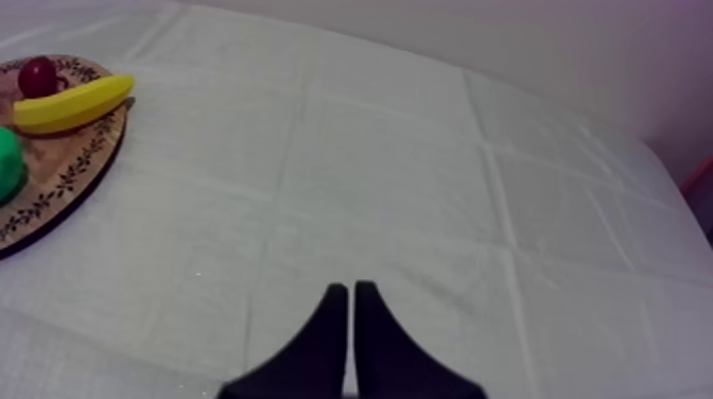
The vector from the board seen at column 65, row 175 to the surface at column 421, row 341 has a length of 32.6 cm.
In this image, the depth of the board seen at column 65, row 175 is roughly 28.7 cm.
Of the two, the surface at column 687, row 258 and the surface at column 109, row 127, the farther is the surface at column 687, row 258.
From where the picture was taken, the surface at column 47, row 121 is about 29.6 cm away.
Looking through the camera, the surface at column 483, row 306 is about 32.0 cm away.
Comparing the surface at column 320, row 347 and the surface at column 190, row 250, the more distant object is the surface at column 190, row 250.
The distance from the camera to the surface at column 421, row 341 is 28.4 cm.
As the crow flies, the surface at column 687, row 258 to the surface at column 47, row 121 is 78.3 cm.
